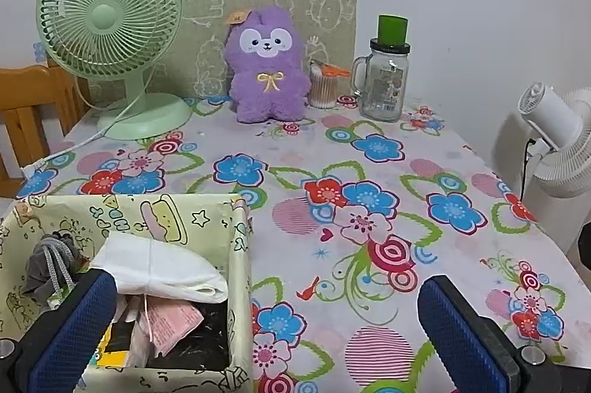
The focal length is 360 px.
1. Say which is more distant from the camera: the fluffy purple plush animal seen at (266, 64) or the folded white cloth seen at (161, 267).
The fluffy purple plush animal
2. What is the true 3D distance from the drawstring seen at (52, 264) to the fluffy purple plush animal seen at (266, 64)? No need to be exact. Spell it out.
Forty-eight centimetres
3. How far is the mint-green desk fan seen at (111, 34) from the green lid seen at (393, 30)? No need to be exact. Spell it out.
Forty-five centimetres
